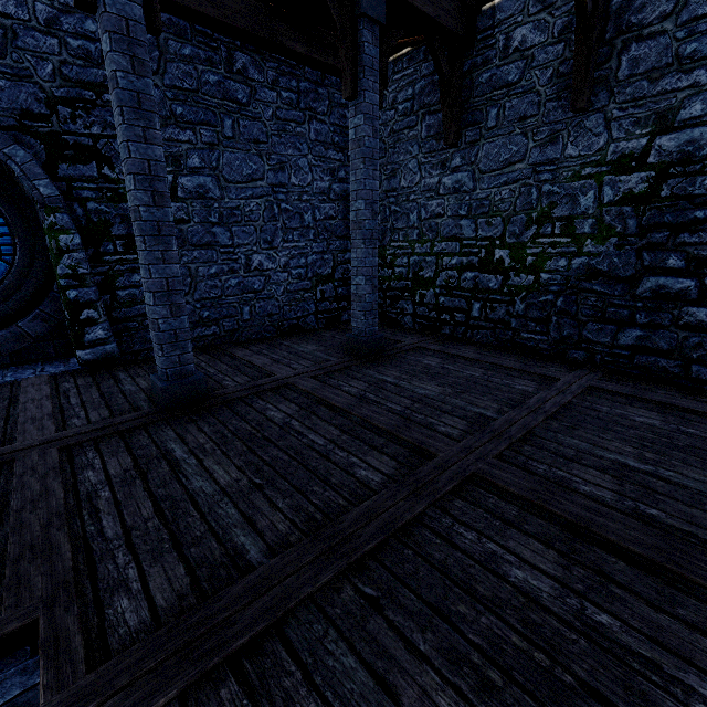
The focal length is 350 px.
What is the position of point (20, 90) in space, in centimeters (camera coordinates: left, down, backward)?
(462, -366, -491)

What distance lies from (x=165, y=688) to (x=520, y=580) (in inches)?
74.5

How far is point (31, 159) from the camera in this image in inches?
198

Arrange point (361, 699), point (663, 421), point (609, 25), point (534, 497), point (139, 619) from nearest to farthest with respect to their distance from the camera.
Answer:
1. point (361, 699)
2. point (139, 619)
3. point (534, 497)
4. point (663, 421)
5. point (609, 25)

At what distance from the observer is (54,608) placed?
75.7 inches

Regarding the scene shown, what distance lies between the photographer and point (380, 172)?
8648 mm

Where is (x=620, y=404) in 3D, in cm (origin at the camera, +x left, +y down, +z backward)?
(-331, 64, -438)

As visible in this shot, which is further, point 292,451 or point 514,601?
point 292,451

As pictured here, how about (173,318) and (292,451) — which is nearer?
(292,451)

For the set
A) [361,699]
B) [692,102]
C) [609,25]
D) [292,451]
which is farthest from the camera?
[609,25]

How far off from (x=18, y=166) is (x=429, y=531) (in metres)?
6.98

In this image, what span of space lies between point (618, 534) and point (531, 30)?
24.2ft

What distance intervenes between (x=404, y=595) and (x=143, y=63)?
5148 mm

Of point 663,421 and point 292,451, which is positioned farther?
point 663,421

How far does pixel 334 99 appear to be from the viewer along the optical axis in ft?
26.6

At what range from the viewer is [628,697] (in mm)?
1529

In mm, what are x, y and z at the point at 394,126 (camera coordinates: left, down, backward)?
(-946, -5183, -8070)

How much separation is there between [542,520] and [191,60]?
8.38 metres

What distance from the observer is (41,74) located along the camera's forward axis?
5.01 m

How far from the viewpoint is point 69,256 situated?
5398mm

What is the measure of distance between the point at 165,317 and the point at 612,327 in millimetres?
6415

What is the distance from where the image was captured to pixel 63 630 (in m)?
1.81

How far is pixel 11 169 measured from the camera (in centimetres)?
496
